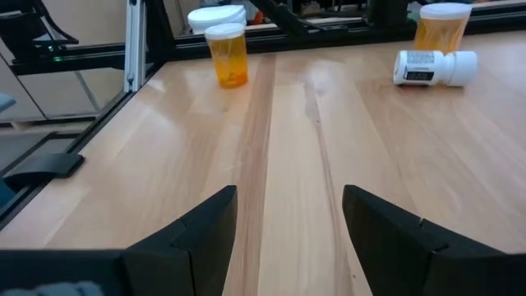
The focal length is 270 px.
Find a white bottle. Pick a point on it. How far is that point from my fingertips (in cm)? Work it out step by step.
Where the fingertips would meet: pixel (290, 195), depth ≈ 10.9 cm
White bottle: pixel (424, 68), depth ≈ 26.2 cm
Ahead = object depth - fingertip depth = 26.2 - 10.9 = 15.3 cm
Right of the fingertips ≈ 14.7 cm
Down from the fingertips ≈ -9.8 cm
Total distance = √(ahead² + right² + down²) = √(15.3² + 14.7² + (-9.8)²) = 23.4 cm
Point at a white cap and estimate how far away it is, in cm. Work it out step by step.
Pixel: (227, 31)
Edges: (204, 34), (244, 28)
Span in the image = √((244 - 204)² + (34 - 28)²) = 40 px
Physical span ≈ 4.5 cm
Distance from the camera = focal length × physical span / span in the image = 270 × 4.5 / 40 = 30.4 cm
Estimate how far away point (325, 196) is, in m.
0.178
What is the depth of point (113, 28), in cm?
206.6
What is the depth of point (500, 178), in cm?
17.3
